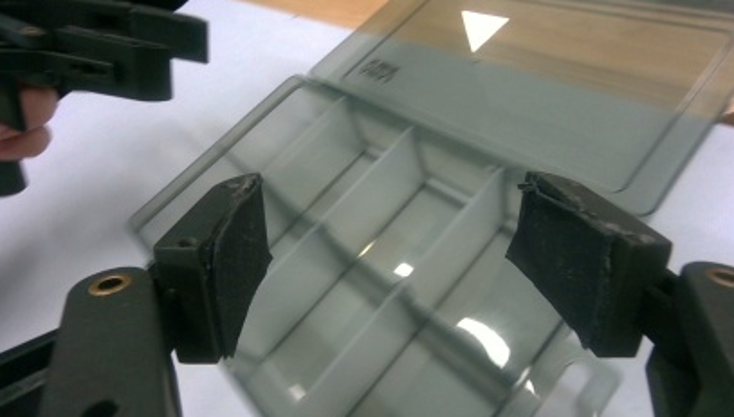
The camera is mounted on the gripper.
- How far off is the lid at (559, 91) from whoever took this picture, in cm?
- Depth: 22 centimeters.
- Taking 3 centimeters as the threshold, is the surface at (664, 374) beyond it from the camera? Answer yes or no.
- yes
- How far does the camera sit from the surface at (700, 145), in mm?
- Roughly 181 millimeters.
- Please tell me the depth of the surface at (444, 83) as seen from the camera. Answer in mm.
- I'd say 256 millimeters.
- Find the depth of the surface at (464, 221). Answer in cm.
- Somewhere near 15 centimeters.
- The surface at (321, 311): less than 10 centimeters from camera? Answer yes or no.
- no
